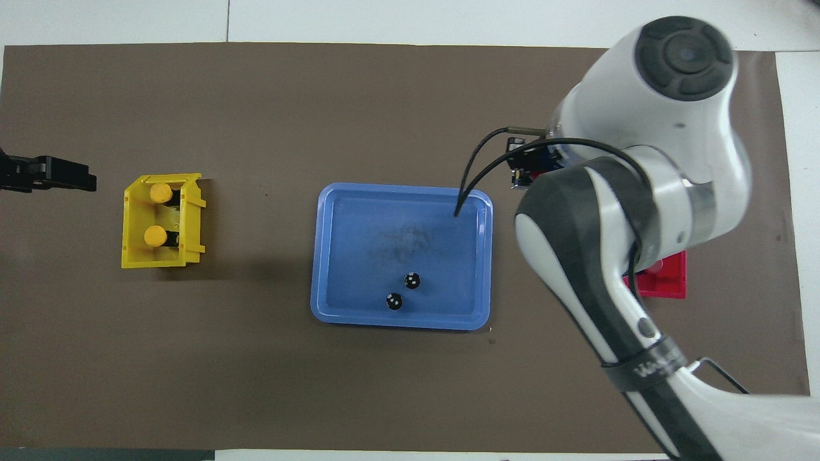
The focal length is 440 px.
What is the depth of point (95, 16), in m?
0.920
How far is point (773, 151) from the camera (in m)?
0.878
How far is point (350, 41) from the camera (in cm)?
89.9
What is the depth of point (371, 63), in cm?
89.1
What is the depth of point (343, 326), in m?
0.833
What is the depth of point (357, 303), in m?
0.842
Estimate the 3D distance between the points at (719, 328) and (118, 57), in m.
1.307
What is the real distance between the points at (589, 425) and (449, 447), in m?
0.262
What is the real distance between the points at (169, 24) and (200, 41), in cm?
8.4
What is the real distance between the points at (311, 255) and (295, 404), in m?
0.279
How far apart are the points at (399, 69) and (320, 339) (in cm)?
55.9
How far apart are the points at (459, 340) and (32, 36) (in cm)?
107.7
